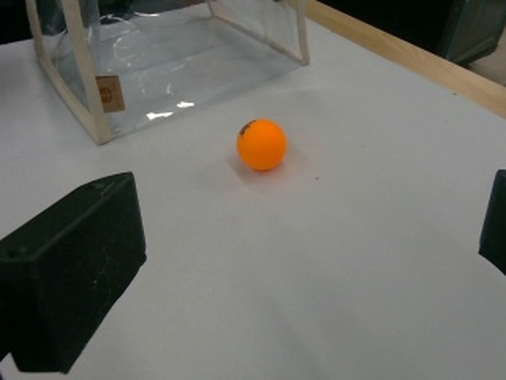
**Nudge the small tag at [106, 83] a little rightward in the picture: are the small orange ball at [261, 138] and the small tag at [106, 83] then further apart or closer together?
1: further apart 2: closer together**
2: closer together

**Does a push to the right in the image carry the small tag at [106, 83] away from or toward the small orange ball at [261, 138]?
1: away from 2: toward**
2: toward

